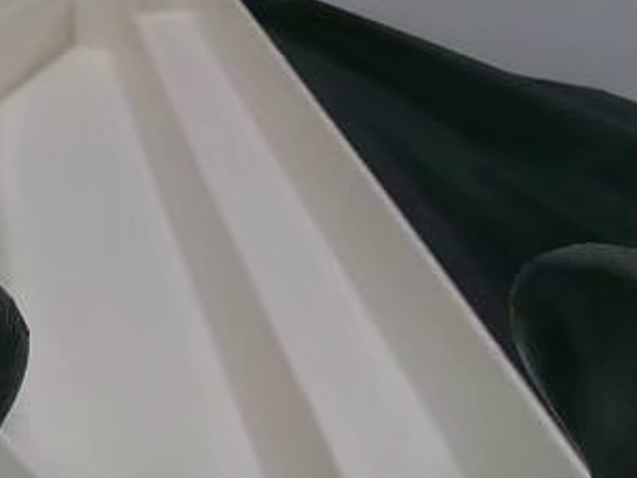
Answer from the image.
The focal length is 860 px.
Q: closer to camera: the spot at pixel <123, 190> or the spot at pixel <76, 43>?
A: the spot at pixel <123, 190>
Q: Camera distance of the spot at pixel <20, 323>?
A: 96 millimeters
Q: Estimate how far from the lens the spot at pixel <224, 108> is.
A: 320 millimeters
